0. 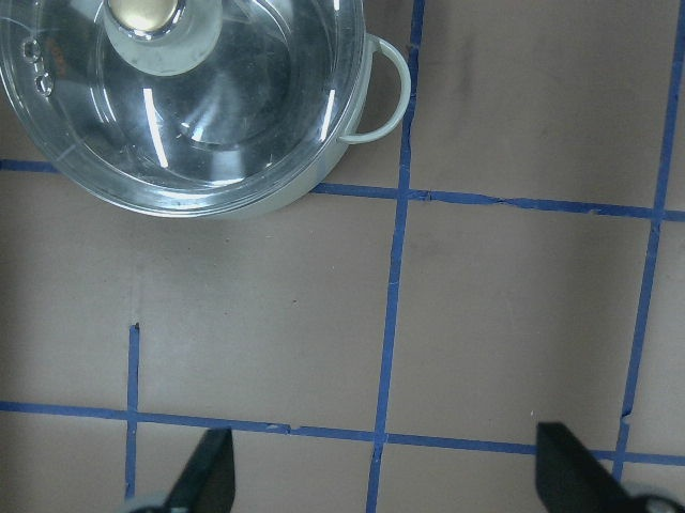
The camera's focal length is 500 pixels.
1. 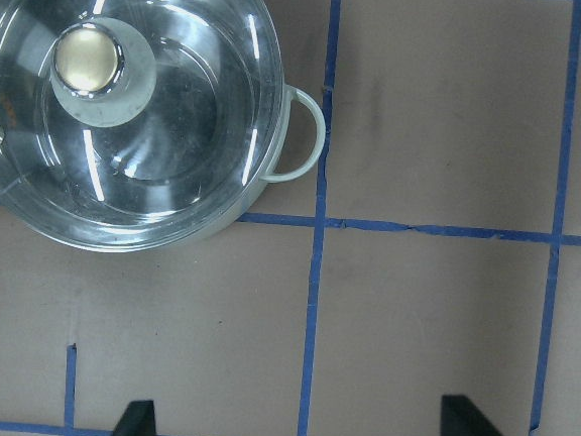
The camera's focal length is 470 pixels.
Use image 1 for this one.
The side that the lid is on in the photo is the left.
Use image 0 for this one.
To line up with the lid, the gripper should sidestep left.
